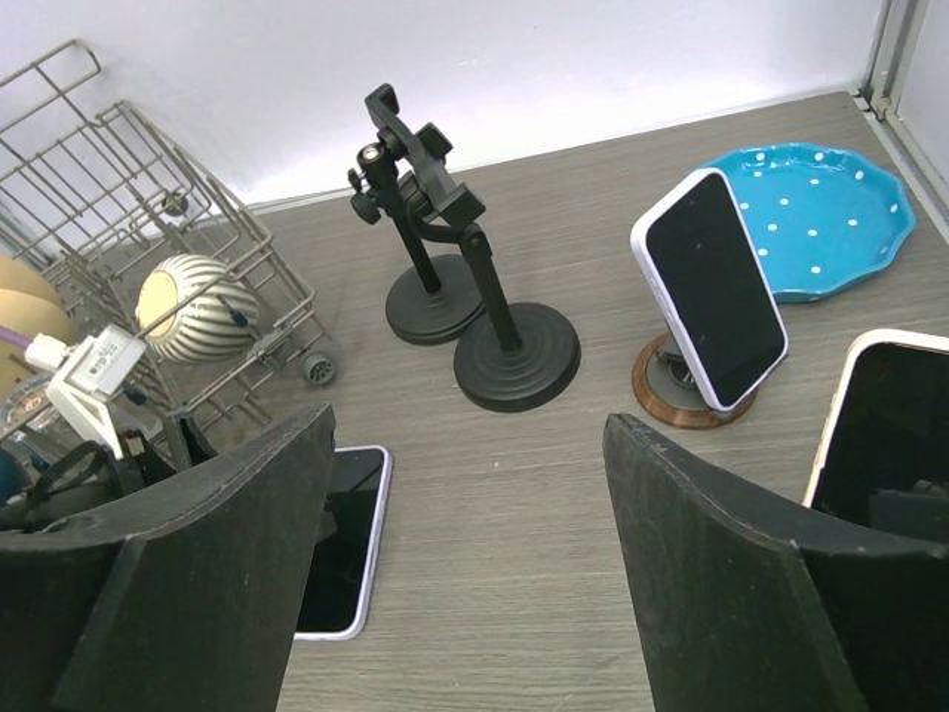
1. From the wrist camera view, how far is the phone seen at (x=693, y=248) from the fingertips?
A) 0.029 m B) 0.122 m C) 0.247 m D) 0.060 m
C
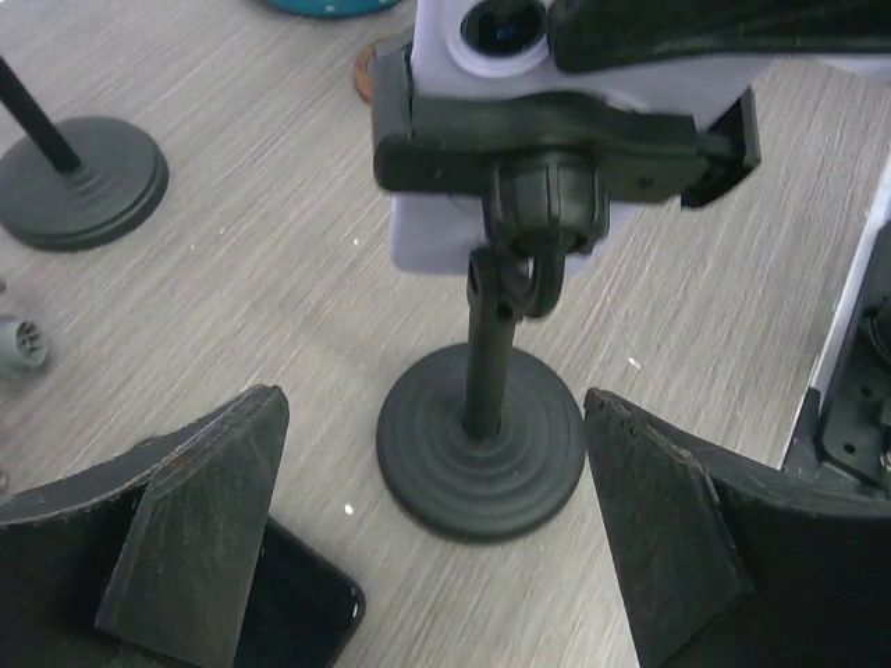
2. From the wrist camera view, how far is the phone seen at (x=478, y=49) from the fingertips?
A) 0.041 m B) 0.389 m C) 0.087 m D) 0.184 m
C
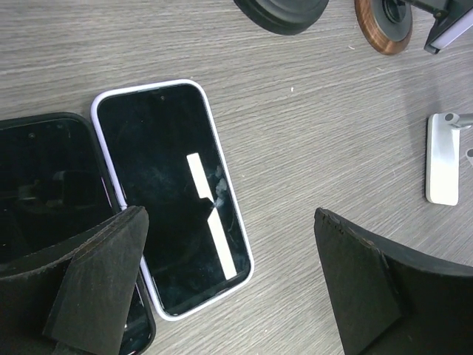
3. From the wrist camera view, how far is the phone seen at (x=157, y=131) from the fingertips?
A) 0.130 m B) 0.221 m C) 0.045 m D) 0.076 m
D
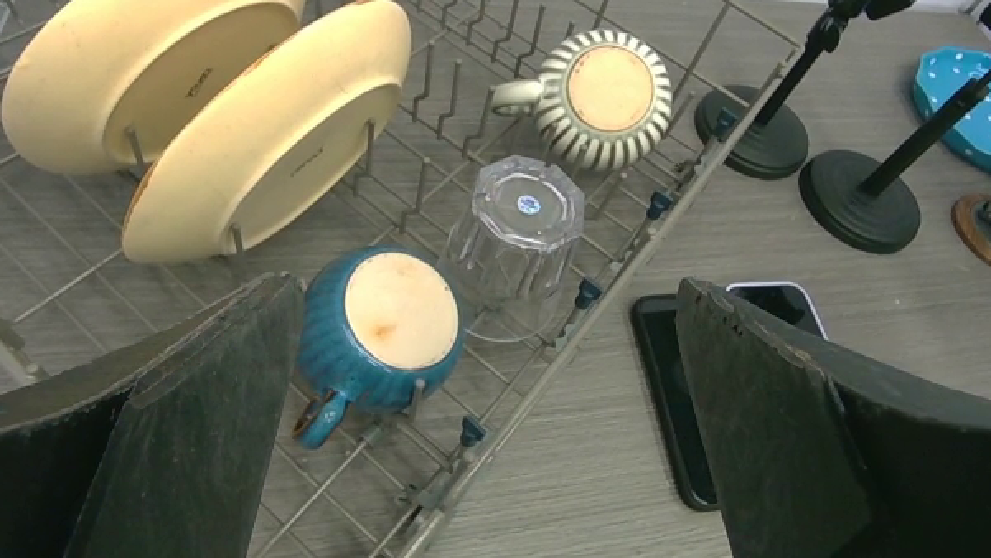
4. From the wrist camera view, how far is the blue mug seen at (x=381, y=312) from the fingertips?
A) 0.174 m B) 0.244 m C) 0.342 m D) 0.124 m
A
